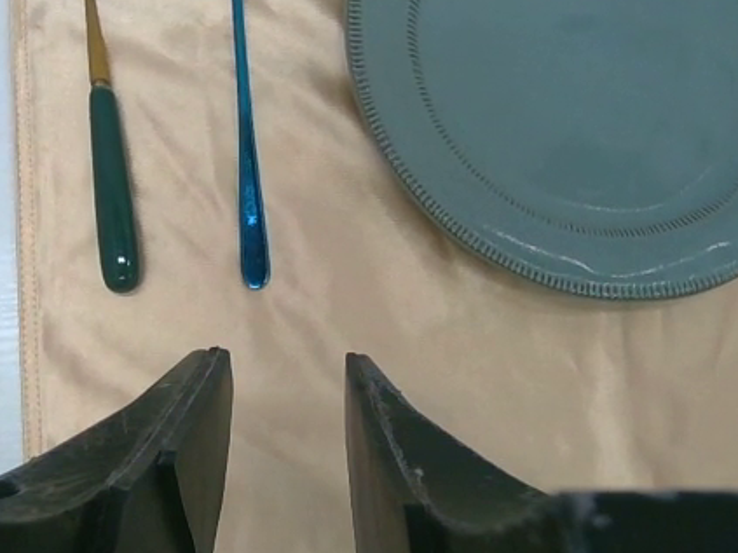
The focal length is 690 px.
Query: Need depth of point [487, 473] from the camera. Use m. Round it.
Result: I'd say 0.08 m.
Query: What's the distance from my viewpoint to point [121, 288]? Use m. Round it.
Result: Somewhere near 0.25 m.
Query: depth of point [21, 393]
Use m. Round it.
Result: I'd say 0.25 m.
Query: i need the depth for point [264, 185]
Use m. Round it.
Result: About 0.27 m.
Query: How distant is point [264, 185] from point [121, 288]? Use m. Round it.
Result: Somewhere around 0.07 m.
